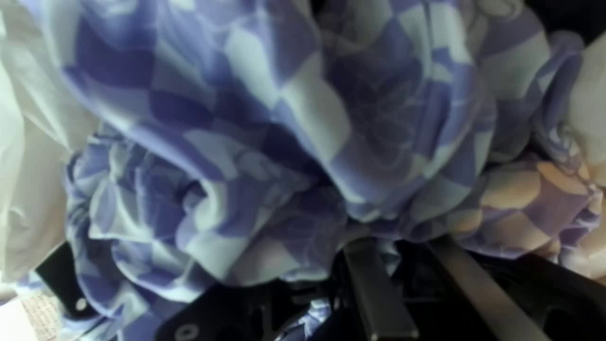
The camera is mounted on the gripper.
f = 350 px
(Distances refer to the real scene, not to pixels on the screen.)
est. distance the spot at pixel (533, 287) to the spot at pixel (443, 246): 1.1 inches.
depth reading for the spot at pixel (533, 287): 4.0 inches.
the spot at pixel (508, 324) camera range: 2.9 inches.
